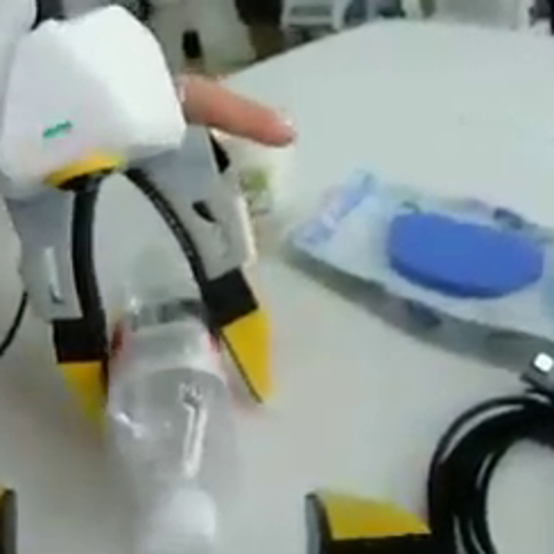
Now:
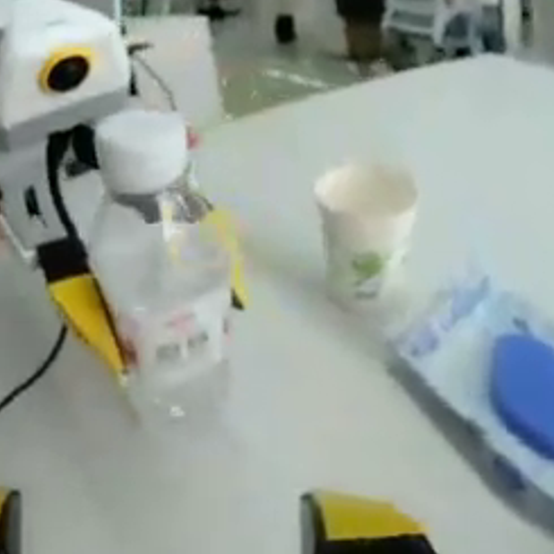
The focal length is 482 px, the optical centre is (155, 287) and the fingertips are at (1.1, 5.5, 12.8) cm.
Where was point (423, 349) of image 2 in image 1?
[319, 239]
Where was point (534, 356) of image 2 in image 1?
[430, 225]
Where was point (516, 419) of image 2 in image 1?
[420, 273]
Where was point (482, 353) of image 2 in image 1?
[377, 232]
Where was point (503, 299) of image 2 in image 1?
[391, 191]
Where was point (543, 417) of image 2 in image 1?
[447, 266]
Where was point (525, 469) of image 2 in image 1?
[435, 304]
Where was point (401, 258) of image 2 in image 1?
[284, 175]
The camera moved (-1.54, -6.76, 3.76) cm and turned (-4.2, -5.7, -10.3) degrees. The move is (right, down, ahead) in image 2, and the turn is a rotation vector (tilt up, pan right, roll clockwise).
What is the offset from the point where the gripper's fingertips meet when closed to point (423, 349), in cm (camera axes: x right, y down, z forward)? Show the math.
Same point in image 1: (319, 239)
Lens distortion: too large to triangulate
Estimated depth ≈ 25.6 cm
Right of the camera ≈ 16.2 cm
Down from the camera ≈ 3.7 cm
From the fingertips = (right, down, depth) - fingertips = (16.2, 3.7, 25.6) - (1.1, 5.5, 12.8) = (15.1, -1.8, 12.8) cm
Would the fingertips close on that exact spot? no
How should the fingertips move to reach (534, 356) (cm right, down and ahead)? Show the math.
Same point in image 1: (430, 225)
Lens distortion: too large to triangulate
Estimated depth ≈ 22.4 cm
Right of the camera ≈ 23.1 cm
Down from the camera ≈ 4.2 cm
From the fingertips = (right, down, depth) - fingertips = (23.1, 4.2, 22.4) - (1.1, 5.5, 12.8) = (22.0, -1.3, 9.6) cm
Would the fingertips close on that exact spot? no
